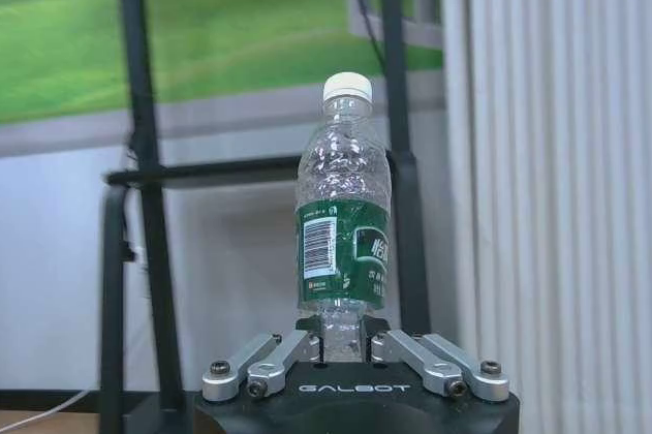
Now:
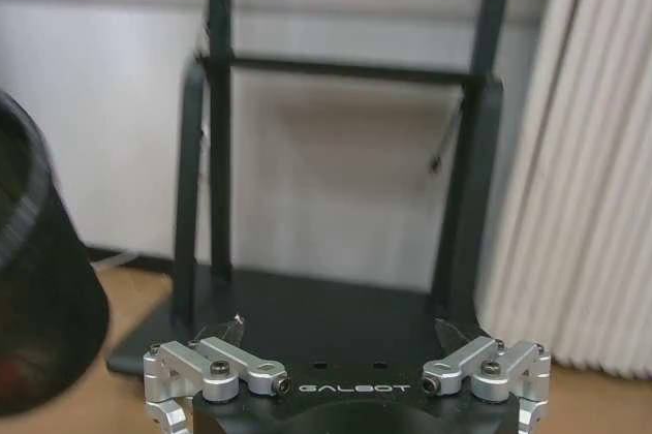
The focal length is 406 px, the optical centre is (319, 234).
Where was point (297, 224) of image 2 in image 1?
[254, 334]
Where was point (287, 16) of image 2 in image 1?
[218, 132]
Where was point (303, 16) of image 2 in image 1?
[232, 130]
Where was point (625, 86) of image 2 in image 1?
[541, 143]
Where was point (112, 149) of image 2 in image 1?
[61, 282]
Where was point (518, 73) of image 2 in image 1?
[444, 150]
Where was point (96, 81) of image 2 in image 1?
[45, 218]
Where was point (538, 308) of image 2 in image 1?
[526, 392]
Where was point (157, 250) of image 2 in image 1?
hidden
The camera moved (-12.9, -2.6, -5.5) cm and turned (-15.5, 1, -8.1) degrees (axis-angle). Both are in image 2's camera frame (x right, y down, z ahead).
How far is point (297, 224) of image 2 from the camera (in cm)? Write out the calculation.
Same point in image 1: (254, 334)
Lens distortion: small
Corrected for the turn = (254, 334) rotated by (15.5, -1, 8.1) degrees = (243, 212)
Shift in x = 243 - 297 = -54 px
Pixels from centre = 243 - 319 = -76 px
Depth = (focal length · move right - pixels from centre · move ahead) / shift = (406 · (-12.9) - (-76) · (-5.5)) / (-54) = (-5237.4 - 418) / (-54) = -5655.4 / (-54) = 104.7 cm
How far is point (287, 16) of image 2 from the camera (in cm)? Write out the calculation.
Same point in image 1: (218, 132)
Lens distortion: small
Corrected for the turn = (218, 132) rotated by (15.5, -1, 8.1) degrees = (223, -13)
Shift in x = 223 - 287 = -64 px
Pixels from centre = 223 - 319 = -96 px
Depth = (focal length · move right - pixels from centre · move ahead) / shift = (406 · (-12.9) - (-96) · (-5.5)) / (-64) = (-5237.4 - 528) / (-64) = -5765.4 / (-64) = 90.1 cm
